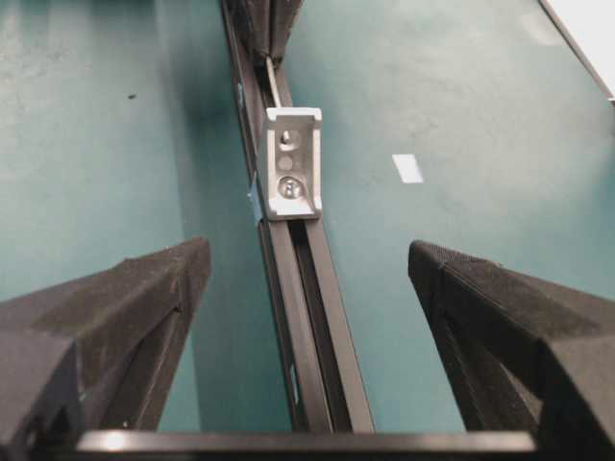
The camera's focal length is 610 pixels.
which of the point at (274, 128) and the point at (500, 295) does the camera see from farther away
That would be the point at (274, 128).
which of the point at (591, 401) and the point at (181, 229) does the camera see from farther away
That would be the point at (181, 229).
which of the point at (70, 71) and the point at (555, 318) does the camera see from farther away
That would be the point at (70, 71).
